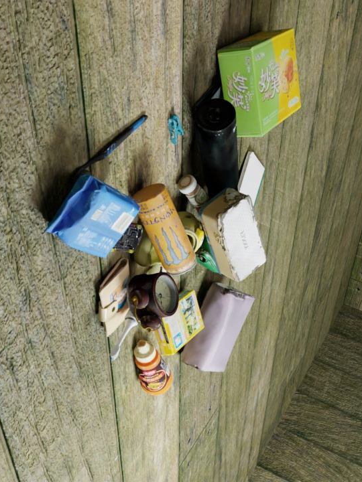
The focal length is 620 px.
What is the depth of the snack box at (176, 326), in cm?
124.4
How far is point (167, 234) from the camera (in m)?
0.956
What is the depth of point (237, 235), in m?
1.104
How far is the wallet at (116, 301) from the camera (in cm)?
101.3
